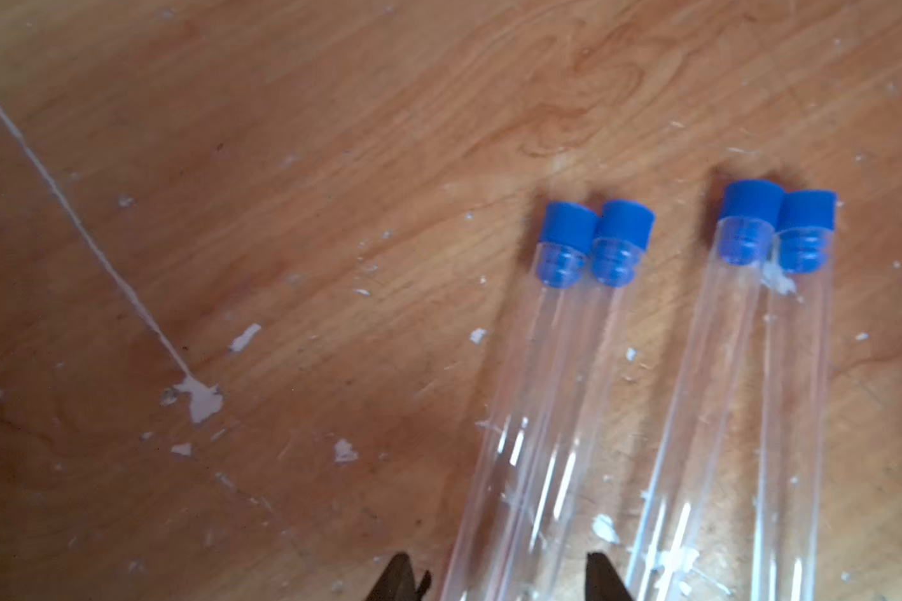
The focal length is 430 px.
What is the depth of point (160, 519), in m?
0.121
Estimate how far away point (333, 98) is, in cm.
13.2
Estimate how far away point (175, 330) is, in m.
0.125
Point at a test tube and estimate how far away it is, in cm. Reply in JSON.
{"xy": [797, 301], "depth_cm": 13.4}
